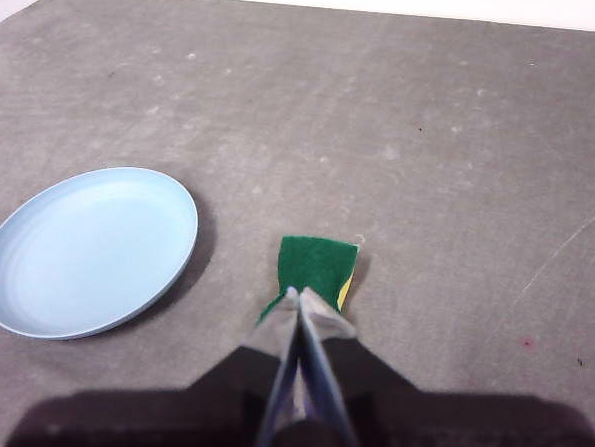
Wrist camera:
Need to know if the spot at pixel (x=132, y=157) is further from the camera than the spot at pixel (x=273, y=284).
yes

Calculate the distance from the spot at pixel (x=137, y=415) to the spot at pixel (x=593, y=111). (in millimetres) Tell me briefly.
Between the spot at pixel (x=137, y=415) and the spot at pixel (x=593, y=111), the distance is 617mm.

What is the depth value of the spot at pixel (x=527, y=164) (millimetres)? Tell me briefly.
The camera sees the spot at pixel (x=527, y=164) at a depth of 476mm.

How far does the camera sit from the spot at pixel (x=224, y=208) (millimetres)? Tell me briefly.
The spot at pixel (x=224, y=208) sits 472mm from the camera.

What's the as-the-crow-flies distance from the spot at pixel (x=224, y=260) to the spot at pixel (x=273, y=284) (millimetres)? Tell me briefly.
Between the spot at pixel (x=224, y=260) and the spot at pixel (x=273, y=284), the distance is 56mm.

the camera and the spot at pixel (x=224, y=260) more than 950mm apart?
no

